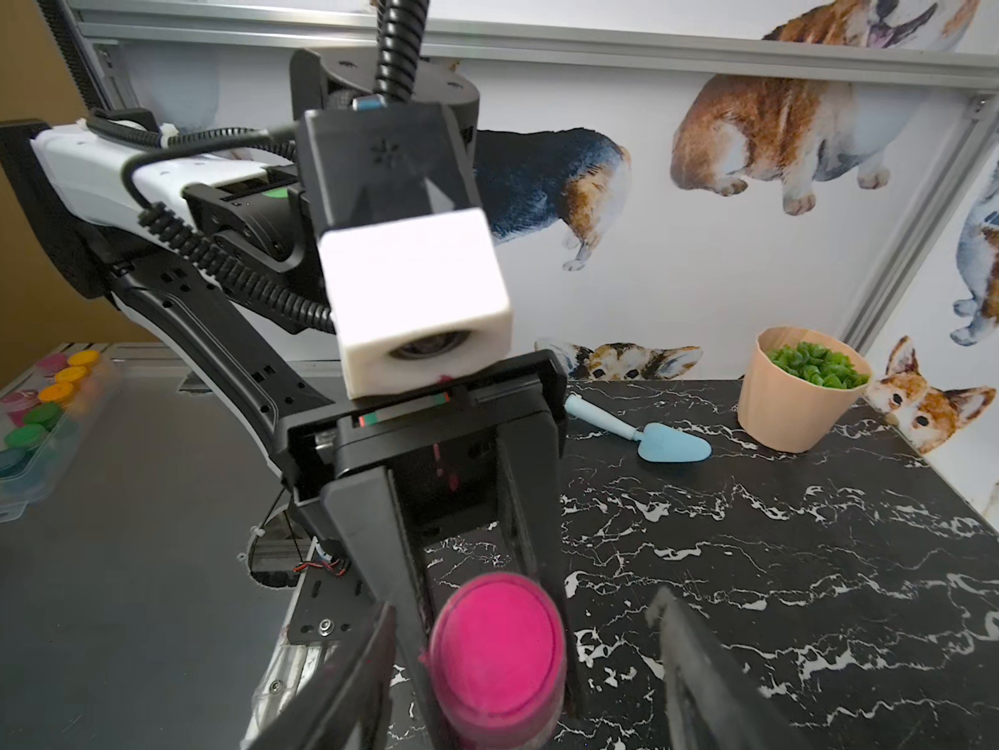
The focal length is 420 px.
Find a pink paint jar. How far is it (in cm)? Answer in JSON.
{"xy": [494, 658], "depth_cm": 9.3}
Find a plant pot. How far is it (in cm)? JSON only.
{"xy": [788, 412], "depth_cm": 52.9}
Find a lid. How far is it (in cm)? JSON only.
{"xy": [29, 435], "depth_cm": 48.8}
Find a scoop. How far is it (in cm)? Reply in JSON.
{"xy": [666, 446], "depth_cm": 55.7}
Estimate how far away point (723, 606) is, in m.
0.420
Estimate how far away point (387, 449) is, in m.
0.130
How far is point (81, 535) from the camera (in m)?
0.441
